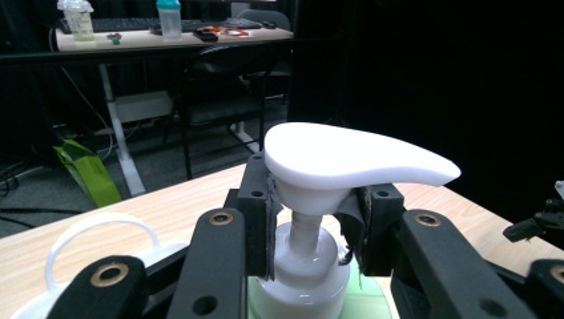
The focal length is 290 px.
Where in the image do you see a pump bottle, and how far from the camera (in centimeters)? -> (x=313, y=200), 8.7 cm
